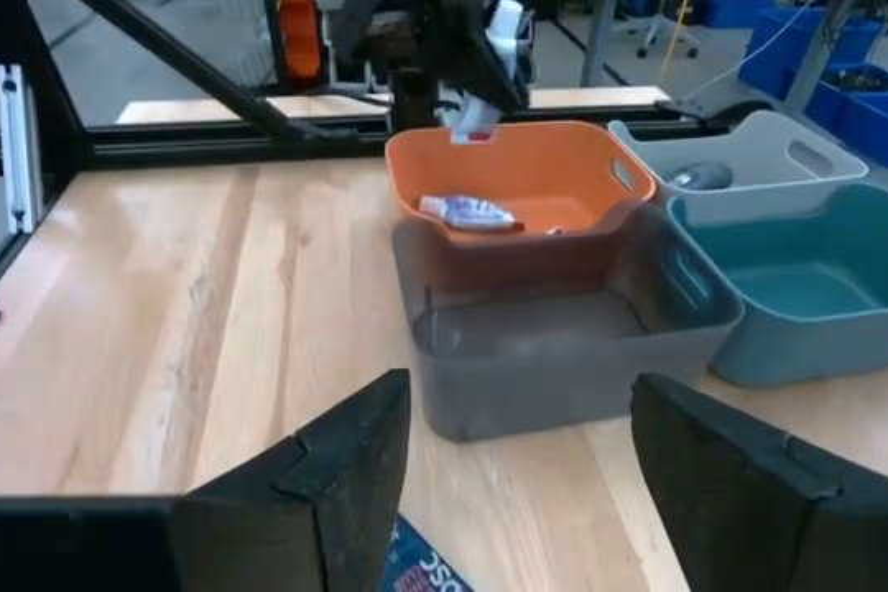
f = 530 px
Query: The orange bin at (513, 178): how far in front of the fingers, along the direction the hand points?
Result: 42.4 cm
